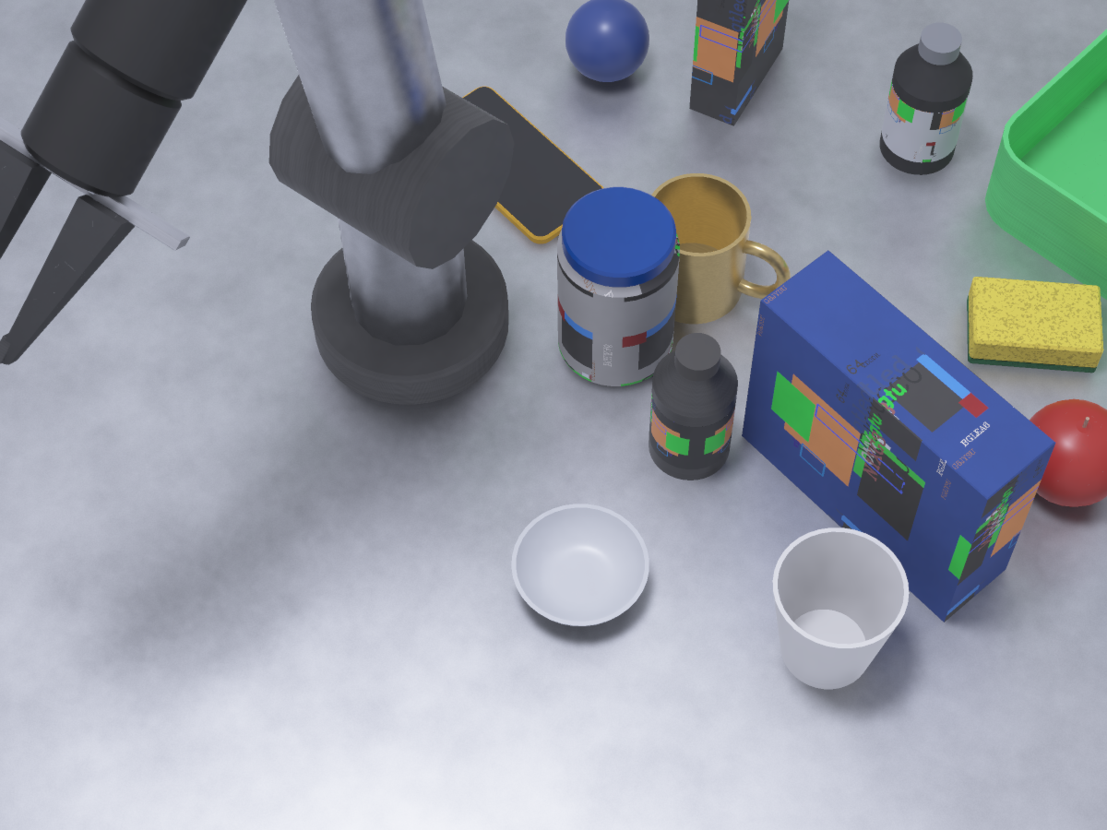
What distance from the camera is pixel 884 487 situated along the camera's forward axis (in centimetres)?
128.7

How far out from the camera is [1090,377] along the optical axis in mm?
1437

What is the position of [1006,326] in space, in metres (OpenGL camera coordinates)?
(0.326, 0.063, -1.426)

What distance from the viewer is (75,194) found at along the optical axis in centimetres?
153.4

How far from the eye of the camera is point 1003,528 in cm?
126.9

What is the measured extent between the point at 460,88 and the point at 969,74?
15.72 inches

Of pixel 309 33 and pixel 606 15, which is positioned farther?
pixel 606 15

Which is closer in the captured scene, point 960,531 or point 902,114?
point 960,531

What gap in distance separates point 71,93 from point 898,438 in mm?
550

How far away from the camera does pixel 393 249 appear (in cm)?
127.9

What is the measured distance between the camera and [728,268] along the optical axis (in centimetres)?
141.8

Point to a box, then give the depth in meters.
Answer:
(891, 432), 1.237 meters

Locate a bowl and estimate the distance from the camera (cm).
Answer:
[580,564], 135.3 cm

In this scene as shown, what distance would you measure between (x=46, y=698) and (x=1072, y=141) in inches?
34.44

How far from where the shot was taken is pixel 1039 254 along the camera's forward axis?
149.6 cm

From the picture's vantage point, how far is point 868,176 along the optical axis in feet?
5.045

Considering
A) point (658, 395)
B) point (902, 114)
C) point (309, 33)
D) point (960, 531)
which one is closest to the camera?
point (309, 33)

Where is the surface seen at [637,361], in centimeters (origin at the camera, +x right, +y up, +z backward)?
(6.0, 3.8, -140.7)

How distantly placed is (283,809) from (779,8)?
2.371ft
